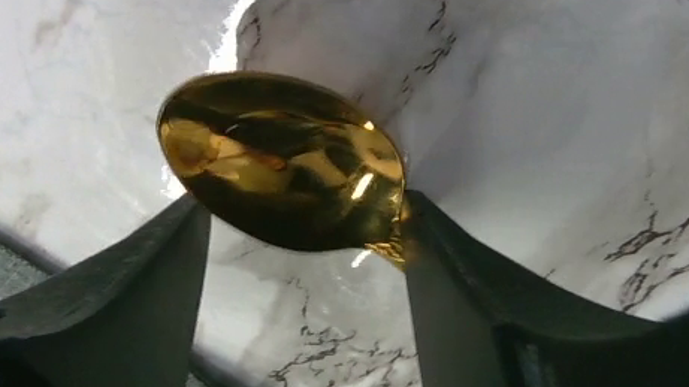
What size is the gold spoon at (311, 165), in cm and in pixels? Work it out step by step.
True span ~ 5.7 cm
Endpoints: (161, 144), (404, 179)
Span in pixels = sqrt((404 - 161)**2 + (179 - 144)**2) = 246 px
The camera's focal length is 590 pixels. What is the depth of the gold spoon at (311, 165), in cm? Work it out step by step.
Depth = focal length * true span / span in pixels = 590 * 5.7 / 246 = 13.7 cm
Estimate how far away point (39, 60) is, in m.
0.148
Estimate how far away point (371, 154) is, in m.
0.136
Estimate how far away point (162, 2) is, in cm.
13.6
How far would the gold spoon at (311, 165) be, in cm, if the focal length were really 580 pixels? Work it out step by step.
Depth = focal length * true span / span in pixels = 580 * 5.7 / 246 = 13.4 cm
